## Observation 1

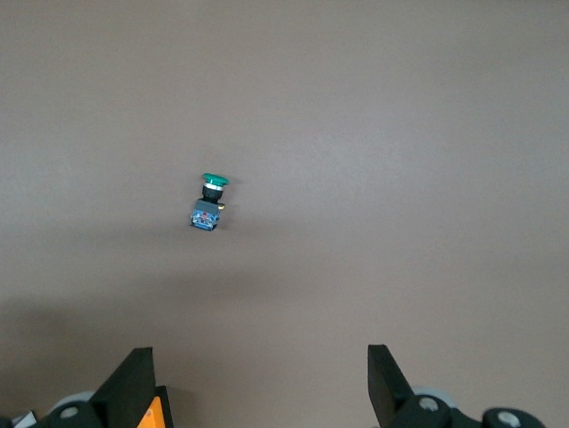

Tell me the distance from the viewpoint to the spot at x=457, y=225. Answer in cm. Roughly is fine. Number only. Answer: 55
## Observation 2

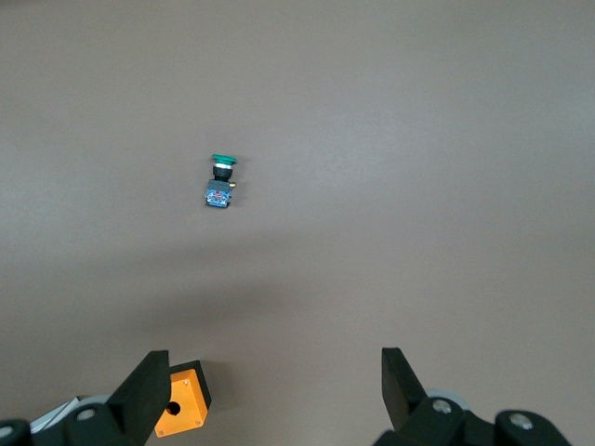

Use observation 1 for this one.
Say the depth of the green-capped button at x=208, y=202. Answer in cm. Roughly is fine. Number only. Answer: 52
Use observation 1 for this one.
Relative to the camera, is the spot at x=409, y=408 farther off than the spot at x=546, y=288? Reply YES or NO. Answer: NO
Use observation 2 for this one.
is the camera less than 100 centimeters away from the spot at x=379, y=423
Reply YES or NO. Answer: YES
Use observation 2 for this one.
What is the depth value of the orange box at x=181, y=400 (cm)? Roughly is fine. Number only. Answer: 53
